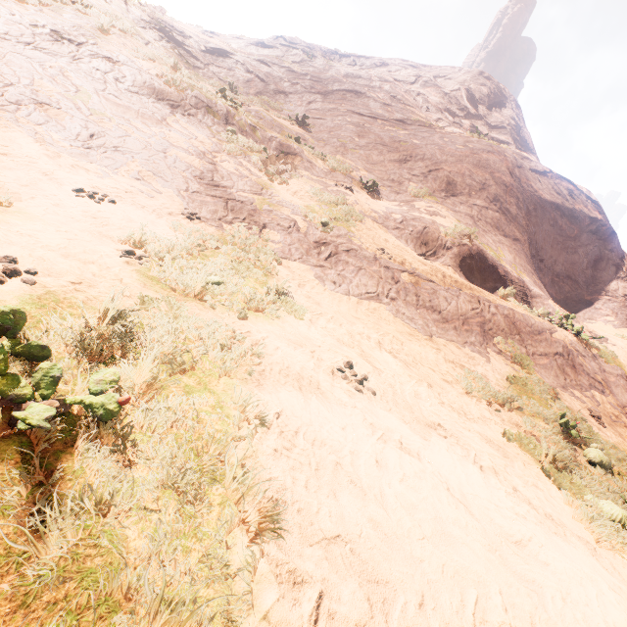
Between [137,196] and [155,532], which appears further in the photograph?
[137,196]

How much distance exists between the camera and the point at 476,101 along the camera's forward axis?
28.8 metres

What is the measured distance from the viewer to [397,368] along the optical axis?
16.7 feet

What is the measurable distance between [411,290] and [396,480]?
227 inches

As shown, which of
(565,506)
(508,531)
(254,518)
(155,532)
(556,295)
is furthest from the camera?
(556,295)

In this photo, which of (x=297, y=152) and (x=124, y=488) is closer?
(x=124, y=488)

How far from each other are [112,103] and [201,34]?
21.4 m

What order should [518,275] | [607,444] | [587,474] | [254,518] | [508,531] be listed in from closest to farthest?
1. [254,518]
2. [508,531]
3. [587,474]
4. [607,444]
5. [518,275]

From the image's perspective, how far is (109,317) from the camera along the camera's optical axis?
102 inches

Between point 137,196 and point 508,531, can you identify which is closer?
point 508,531

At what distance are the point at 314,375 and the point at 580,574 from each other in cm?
286

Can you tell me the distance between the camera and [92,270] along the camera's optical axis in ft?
12.0

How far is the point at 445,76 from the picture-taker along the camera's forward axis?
30609 millimetres

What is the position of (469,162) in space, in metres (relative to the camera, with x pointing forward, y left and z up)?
(15.95, -7.95, 7.70)

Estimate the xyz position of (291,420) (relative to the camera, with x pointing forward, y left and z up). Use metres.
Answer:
(2.80, 0.20, -0.96)

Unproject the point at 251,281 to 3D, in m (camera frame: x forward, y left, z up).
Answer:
(5.62, 1.12, 0.57)

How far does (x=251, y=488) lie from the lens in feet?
6.02

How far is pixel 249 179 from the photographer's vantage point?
8.91 m

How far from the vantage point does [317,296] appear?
6.40 m

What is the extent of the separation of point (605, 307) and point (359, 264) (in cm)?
1711

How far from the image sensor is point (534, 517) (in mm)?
3145

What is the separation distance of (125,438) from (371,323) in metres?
5.07

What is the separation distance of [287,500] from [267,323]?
2674 mm
